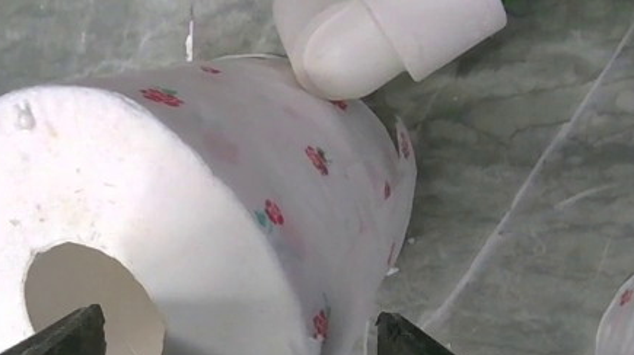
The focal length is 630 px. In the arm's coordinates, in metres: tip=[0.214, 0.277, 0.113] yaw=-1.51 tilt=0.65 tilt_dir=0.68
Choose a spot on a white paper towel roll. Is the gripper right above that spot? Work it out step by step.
White paper towel roll: at (187, 197)
Spot straight below the gripper: (236, 320)
Offset right in the picture ≈ -0.004 m
Offset up in the picture ≈ 0.033 m
Picture right, in the arm's axes = (cos(yaw), sin(yaw)) = (cos(-1.51), sin(-1.51)) = (0.061, -0.998)
Picture up, in the arm's axes = (-sin(yaw), cos(yaw)) = (0.998, 0.061)
Move = offset right × picture right + offset up × picture up = -0.004 × (0.061, -0.998) + 0.033 × (0.998, 0.061) = (0.033, 0.006) m
Goal = tip + move = (0.214, 0.277) + (0.033, 0.006) = (0.247, 0.283) m
Length of the move = √(0.033² + 0.006²) = 0.034 m
Lined up (within 0.02 m)? 0.034 ≥ 0.02, so no
